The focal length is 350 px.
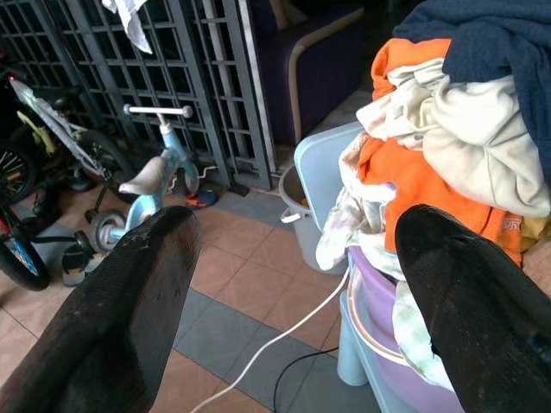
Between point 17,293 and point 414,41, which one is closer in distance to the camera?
point 414,41

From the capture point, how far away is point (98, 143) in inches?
52.77

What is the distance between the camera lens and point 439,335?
0.264 ft

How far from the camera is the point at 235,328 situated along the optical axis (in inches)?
39.71

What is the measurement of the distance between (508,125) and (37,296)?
1.373 metres

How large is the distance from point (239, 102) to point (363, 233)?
990 millimetres

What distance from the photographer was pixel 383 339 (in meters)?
0.424

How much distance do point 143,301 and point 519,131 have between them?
0.304 meters

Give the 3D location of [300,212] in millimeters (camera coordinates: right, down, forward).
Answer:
(67, 17, 933)

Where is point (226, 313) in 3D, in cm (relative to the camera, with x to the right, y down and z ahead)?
(-14.4, 31.5, 104.5)

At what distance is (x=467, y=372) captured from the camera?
70 mm

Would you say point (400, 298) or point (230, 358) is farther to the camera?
point (230, 358)

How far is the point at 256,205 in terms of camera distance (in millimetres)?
1385

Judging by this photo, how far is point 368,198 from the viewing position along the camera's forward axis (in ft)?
1.435

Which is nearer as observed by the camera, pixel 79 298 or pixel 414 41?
pixel 79 298

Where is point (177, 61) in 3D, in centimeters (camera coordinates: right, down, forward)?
(-34.5, -50.8, 124.0)

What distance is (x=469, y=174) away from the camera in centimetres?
29.1

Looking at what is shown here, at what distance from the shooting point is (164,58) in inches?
49.84

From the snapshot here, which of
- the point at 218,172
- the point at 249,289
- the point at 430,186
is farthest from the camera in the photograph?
the point at 218,172

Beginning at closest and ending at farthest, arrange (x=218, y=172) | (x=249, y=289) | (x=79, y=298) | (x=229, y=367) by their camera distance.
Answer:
(x=79, y=298) → (x=229, y=367) → (x=249, y=289) → (x=218, y=172)

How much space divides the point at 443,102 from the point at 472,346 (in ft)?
0.901

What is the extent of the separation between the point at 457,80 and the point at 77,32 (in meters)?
1.562

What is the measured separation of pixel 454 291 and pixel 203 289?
43.42 inches
